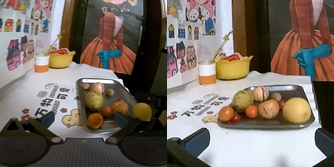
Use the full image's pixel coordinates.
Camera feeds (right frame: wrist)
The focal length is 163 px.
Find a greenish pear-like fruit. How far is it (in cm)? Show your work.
Pixel: (243, 101)
Edge pixels: (231, 104), (254, 98)
Size in pixels = √((254 - 231)² + (104 - 98)²) = 24 px
Real size ≈ 5.7 cm
Distance = focal length × real size / size in pixels = 163 × 5.7 / 24 = 38.7 cm
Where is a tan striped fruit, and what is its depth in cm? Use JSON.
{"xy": [268, 108], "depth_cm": 33.8}
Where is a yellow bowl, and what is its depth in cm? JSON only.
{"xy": [232, 69], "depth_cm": 72.9}
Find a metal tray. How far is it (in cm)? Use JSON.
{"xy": [295, 89], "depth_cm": 54.9}
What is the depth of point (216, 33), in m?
0.823
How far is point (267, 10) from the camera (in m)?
1.000
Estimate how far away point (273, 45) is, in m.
1.060
